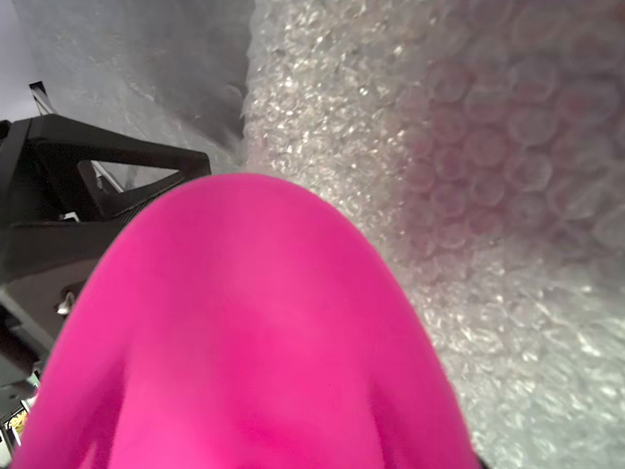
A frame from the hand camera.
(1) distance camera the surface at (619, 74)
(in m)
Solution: around 0.081 meters
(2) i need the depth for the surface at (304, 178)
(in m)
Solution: around 0.155 meters
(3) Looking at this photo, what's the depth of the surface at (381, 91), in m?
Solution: around 0.112 meters
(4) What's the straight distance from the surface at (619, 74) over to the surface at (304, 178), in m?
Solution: around 0.098 meters
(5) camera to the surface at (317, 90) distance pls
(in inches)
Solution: around 5.0 inches
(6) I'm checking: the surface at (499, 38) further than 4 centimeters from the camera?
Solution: yes
